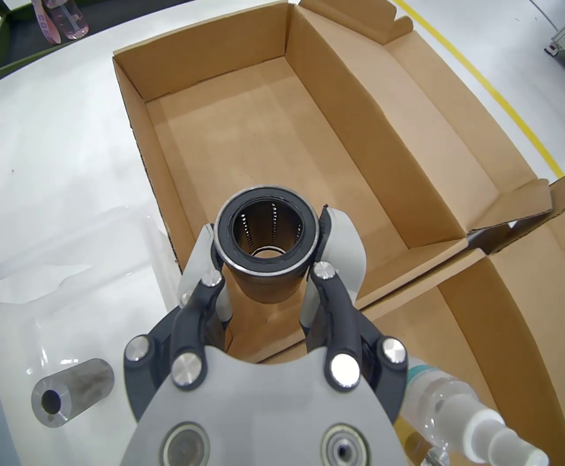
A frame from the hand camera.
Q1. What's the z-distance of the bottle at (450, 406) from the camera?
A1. 9.7 centimeters

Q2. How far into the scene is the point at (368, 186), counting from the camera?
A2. 24.1 centimeters

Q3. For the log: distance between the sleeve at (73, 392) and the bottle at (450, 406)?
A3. 24.8 centimeters

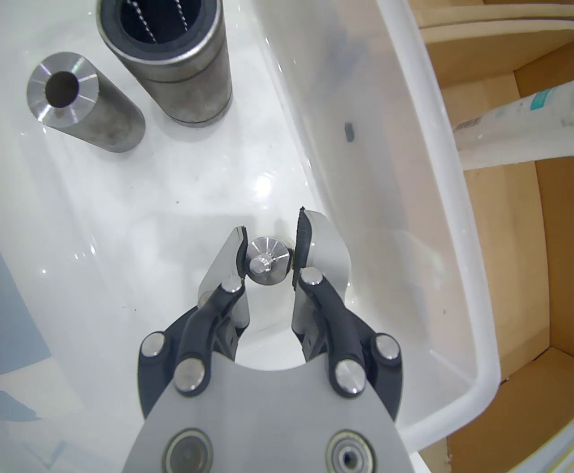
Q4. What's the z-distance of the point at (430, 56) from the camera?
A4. 11.1 centimeters

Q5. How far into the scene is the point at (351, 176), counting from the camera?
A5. 12.5 centimeters

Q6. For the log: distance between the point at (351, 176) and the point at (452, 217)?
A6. 6.3 centimeters

